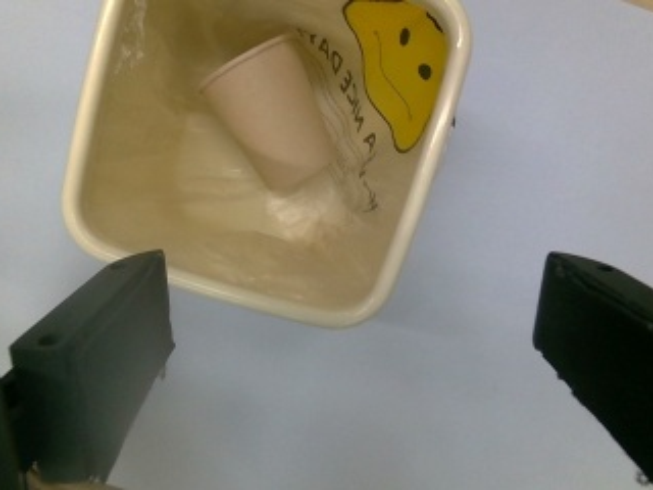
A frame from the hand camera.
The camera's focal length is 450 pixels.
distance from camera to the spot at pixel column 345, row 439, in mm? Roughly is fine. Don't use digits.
Three hundred sixty-nine millimetres
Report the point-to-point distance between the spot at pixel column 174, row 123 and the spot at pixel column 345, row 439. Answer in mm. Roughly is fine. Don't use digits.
Two hundred eighty-one millimetres
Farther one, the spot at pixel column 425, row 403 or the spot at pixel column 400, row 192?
The spot at pixel column 425, row 403
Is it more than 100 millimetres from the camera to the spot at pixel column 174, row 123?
Yes
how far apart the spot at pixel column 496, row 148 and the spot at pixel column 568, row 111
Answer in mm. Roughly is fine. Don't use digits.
Fifty-nine millimetres
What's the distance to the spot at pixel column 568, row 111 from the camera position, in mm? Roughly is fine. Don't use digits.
Three hundred thirty-seven millimetres
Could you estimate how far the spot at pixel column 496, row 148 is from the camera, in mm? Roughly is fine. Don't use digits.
Three hundred forty millimetres
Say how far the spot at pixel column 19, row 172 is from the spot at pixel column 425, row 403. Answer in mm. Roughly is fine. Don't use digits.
Three hundred sixty-nine millimetres
